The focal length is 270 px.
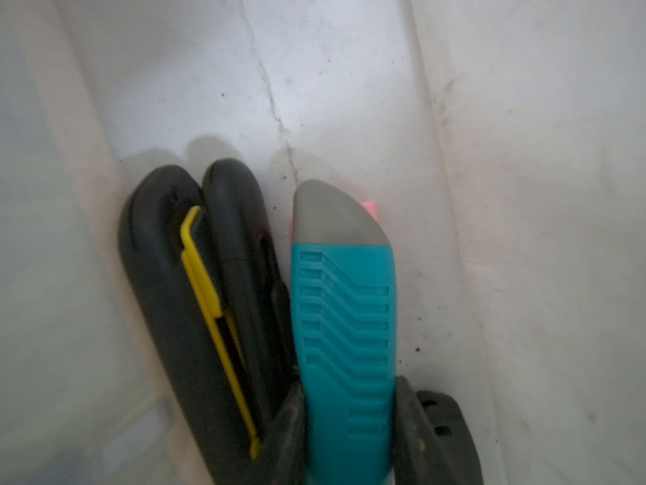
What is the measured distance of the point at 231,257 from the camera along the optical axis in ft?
0.295

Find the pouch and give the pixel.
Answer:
(546, 189)

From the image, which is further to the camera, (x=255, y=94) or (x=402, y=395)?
(x=255, y=94)

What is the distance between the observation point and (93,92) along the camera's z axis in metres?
0.108

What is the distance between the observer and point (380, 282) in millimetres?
83

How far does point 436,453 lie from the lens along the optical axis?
0.062 meters

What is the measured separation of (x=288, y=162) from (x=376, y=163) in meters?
0.035

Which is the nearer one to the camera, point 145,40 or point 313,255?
point 313,255

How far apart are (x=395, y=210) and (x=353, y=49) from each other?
60mm

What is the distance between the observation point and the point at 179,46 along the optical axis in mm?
105

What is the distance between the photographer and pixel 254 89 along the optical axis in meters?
0.106

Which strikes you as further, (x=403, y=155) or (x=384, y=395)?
(x=403, y=155)

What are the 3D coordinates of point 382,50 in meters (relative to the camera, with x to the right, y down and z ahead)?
(0.023, -0.069, 0.102)

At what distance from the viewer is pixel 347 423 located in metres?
0.080

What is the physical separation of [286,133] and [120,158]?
0.064 meters

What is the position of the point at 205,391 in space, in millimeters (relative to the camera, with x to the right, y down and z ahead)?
(-36, 43, 89)

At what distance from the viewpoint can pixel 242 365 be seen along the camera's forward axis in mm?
94
